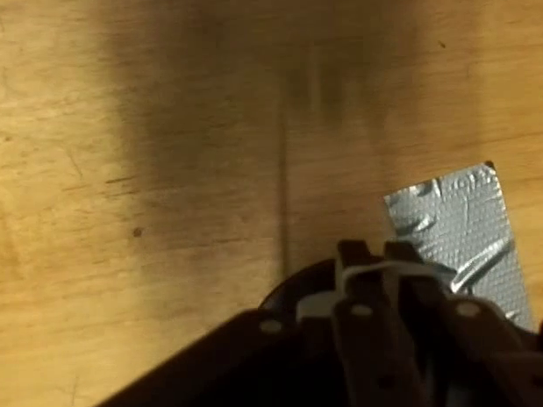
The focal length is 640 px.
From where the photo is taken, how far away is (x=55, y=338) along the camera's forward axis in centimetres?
28.7

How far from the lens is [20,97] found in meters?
0.26

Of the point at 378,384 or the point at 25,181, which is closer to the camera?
the point at 378,384

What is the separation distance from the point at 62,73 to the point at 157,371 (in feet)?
0.59

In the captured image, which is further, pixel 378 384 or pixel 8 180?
pixel 8 180

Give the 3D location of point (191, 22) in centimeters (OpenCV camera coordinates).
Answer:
(-3.2, -7.2, 25.2)

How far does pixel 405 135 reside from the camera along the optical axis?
0.27 meters

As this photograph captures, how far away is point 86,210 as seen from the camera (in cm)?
27.1

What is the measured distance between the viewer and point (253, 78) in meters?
0.26

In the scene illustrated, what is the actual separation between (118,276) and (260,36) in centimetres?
11.9

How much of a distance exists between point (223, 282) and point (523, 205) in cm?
13.4

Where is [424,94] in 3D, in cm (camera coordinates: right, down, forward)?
(6.2, -4.5, 26.3)

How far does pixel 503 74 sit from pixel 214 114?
0.389ft

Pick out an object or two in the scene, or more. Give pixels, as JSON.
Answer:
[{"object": "thin pale rubber band", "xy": [398, 269]}]

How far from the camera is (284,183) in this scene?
27.2 cm

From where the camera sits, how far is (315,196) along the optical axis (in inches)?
10.78

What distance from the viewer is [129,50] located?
0.25 meters

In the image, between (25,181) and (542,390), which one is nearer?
(542,390)
